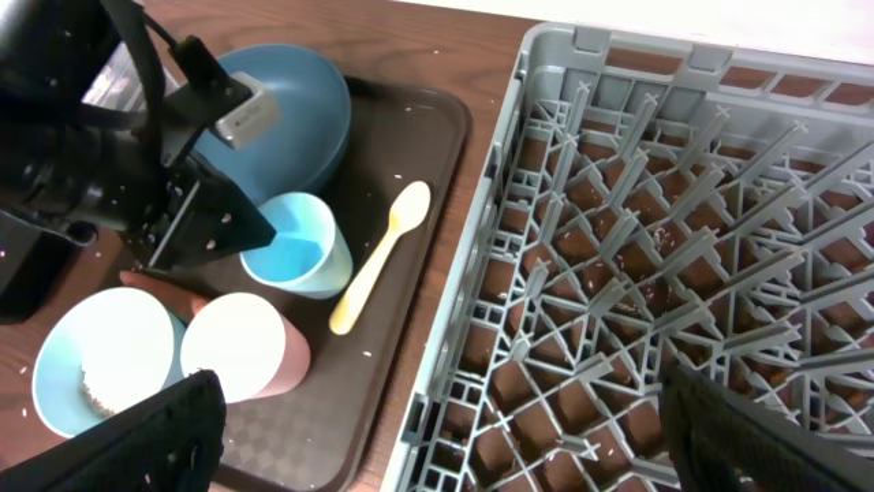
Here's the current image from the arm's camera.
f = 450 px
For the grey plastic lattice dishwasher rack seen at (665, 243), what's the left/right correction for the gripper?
Right by 0.204 m.
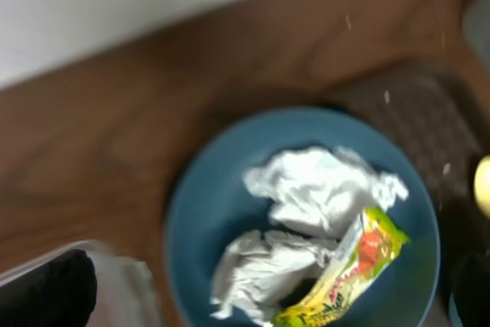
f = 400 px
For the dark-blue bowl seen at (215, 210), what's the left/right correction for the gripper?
Left by 0.048 m.
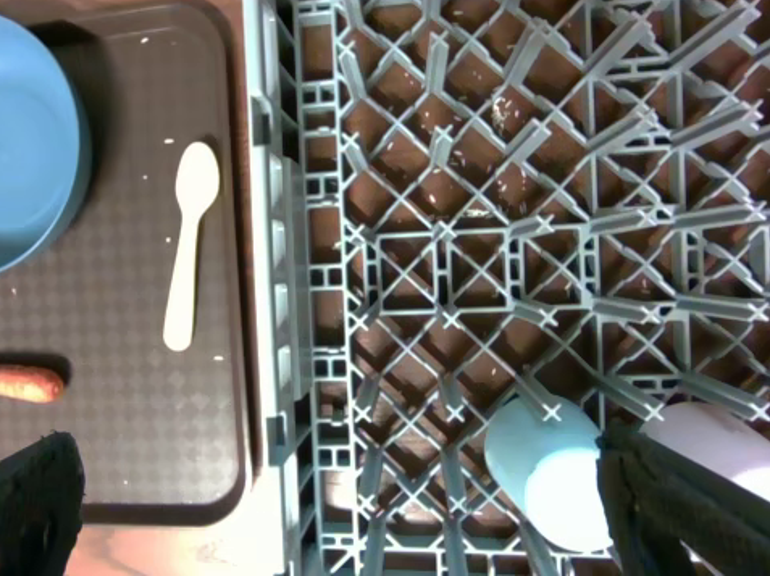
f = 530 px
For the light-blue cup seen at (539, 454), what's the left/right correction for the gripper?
Right by 0.115 m.
